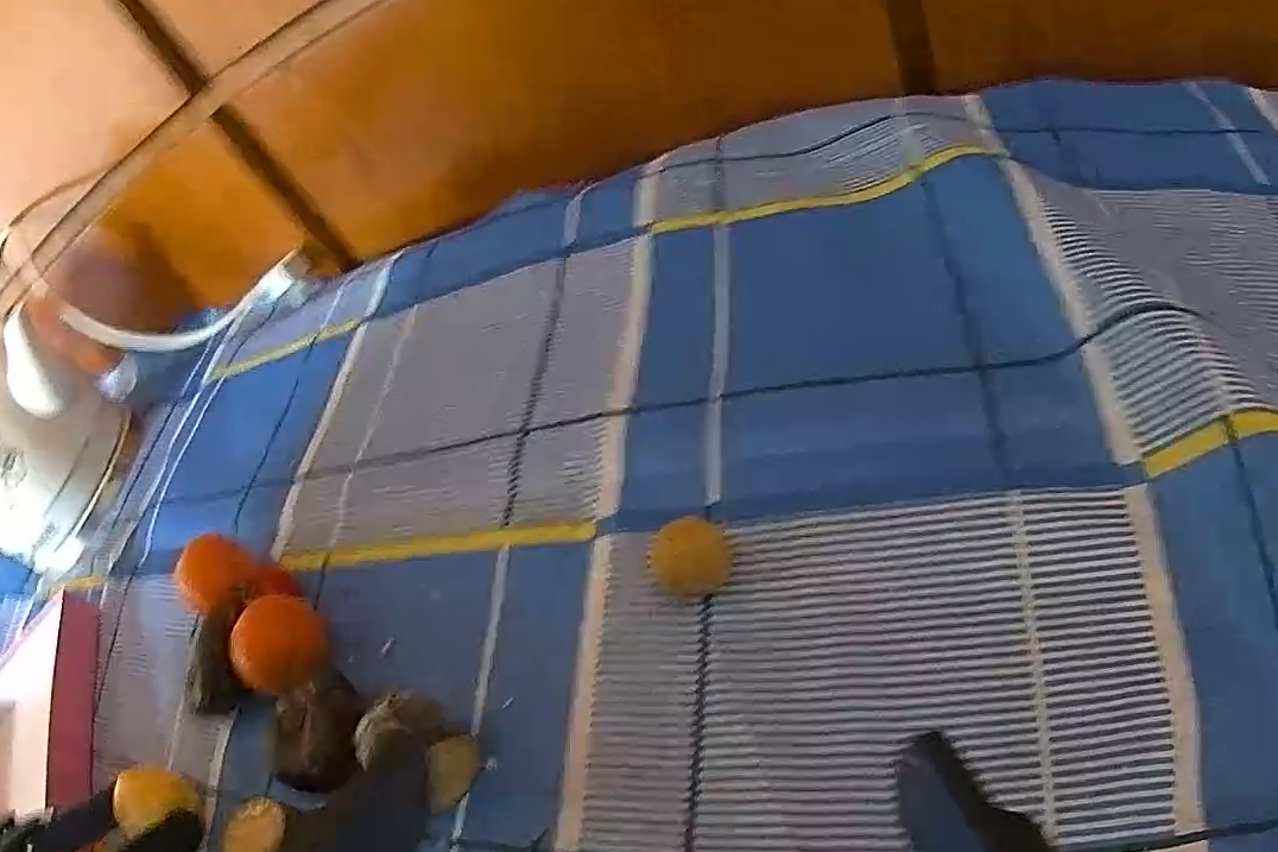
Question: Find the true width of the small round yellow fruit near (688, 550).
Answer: 2.4 centimeters or so.

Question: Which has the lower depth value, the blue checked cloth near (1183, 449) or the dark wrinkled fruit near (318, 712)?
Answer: That would be the blue checked cloth.

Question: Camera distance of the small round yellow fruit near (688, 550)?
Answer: It's 21.2 centimeters away.

